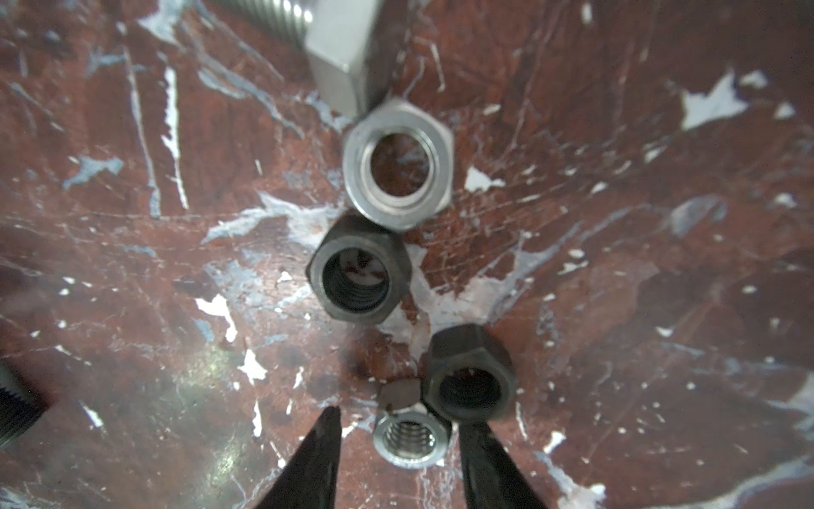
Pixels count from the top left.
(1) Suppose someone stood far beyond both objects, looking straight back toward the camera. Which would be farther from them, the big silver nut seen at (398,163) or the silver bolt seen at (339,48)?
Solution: The silver bolt.
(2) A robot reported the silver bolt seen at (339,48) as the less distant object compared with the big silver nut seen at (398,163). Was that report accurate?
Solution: Yes.
